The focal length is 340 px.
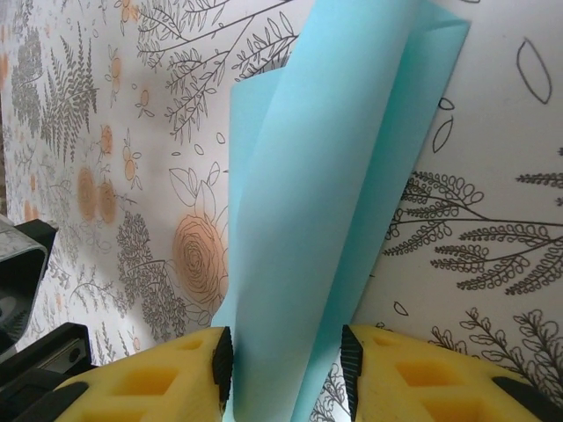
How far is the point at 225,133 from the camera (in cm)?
13.2

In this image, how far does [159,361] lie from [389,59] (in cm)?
8.1

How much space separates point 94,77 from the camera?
0.732ft

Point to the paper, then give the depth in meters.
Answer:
[317, 192], 0.082 meters

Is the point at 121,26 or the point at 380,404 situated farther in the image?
the point at 121,26

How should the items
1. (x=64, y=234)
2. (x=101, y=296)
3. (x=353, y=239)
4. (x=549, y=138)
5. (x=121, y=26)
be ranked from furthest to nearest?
(x=64, y=234)
(x=101, y=296)
(x=121, y=26)
(x=353, y=239)
(x=549, y=138)

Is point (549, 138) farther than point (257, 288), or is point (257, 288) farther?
point (257, 288)

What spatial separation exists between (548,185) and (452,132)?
0.070ft

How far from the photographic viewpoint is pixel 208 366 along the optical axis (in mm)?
69

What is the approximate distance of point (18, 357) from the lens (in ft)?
0.439

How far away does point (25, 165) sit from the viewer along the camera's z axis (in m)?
0.389

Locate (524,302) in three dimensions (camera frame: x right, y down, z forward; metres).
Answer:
(0.048, 0.019, 0.068)

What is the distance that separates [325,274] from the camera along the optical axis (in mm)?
89

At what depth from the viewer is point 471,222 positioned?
74 mm

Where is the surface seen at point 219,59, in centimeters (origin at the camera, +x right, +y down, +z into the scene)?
(-2.5, -5.8, 13.1)

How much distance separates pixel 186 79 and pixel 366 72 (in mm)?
98

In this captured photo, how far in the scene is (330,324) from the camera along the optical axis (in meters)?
0.098
